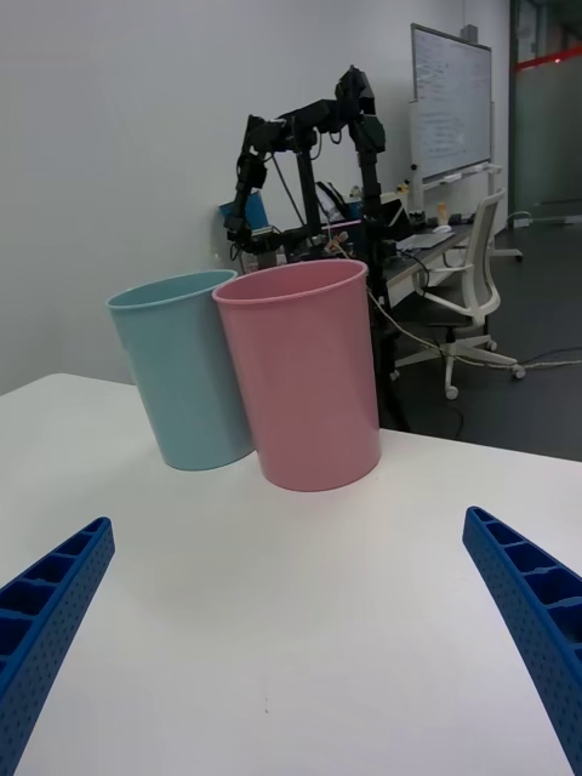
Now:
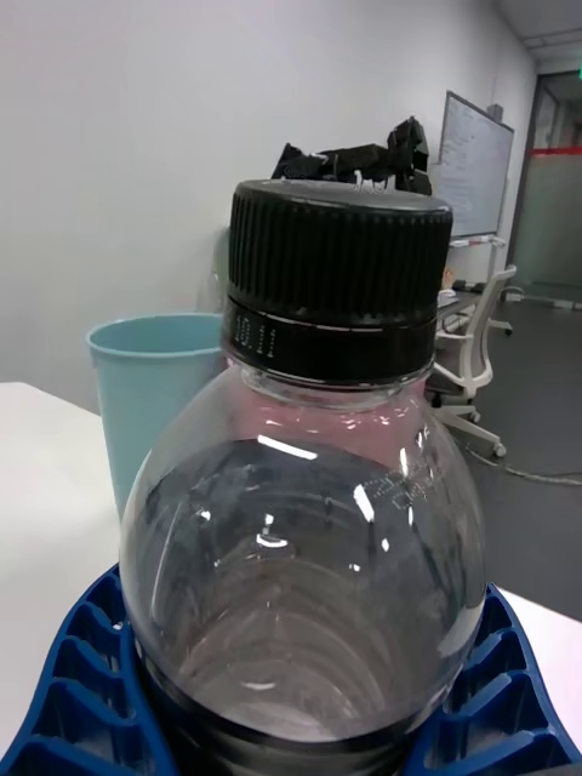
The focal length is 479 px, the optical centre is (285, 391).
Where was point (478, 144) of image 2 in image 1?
[454, 72]
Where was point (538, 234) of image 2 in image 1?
[537, 152]
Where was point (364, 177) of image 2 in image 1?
[321, 132]
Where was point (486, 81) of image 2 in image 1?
[455, 3]
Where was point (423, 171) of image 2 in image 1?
[372, 114]
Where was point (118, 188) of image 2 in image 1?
[110, 190]
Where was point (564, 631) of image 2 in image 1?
[514, 460]
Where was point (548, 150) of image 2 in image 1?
[536, 61]
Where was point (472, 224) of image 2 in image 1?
[462, 156]
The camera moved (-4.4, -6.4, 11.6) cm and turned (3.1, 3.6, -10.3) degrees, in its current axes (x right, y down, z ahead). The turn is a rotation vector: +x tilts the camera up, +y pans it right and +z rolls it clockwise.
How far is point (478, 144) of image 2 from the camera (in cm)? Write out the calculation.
Match in image 1: (454, 72)
Lens distortion: too large to triangulate
Depth ≈ 351.4 cm
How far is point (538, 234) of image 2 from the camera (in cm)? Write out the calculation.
Match in image 1: (537, 152)
Lens distortion: small
Without the rotation = (537, 152) rotated by (-3.1, -3.6, 10.3) degrees = (529, 234)
Disparity in x = 529 − 538 = -9 px, too small to triangulate
Depth ≈ 591.8 cm
